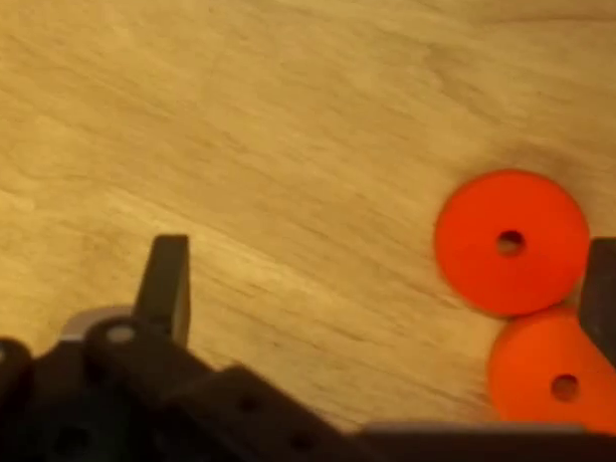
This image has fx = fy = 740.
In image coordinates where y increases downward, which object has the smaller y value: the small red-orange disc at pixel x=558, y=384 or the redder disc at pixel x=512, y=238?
The redder disc.
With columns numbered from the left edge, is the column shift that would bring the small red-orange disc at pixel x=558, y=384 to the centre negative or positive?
Negative.
